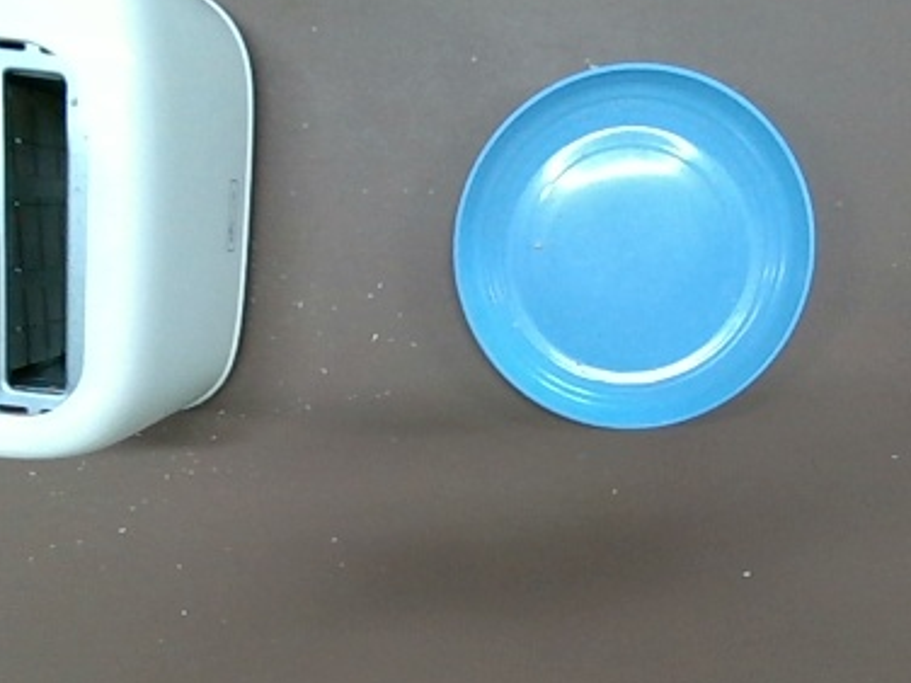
Question: If the photo were mistakenly rotated 180 degrees and then flipped top-to-bottom, which side of centre would the toaster be on, left or right?
1) right 2) left
Answer: 1

Question: Starting at the middle of the photo, does the path to the toaster head towards or away from the left border?
1) away from 2) towards
Answer: 2

Question: To keep a napkin apart from the blue plate @ column 636, row 231, which side of the photo, right or left, should it be placed on?
1) right 2) left
Answer: 2

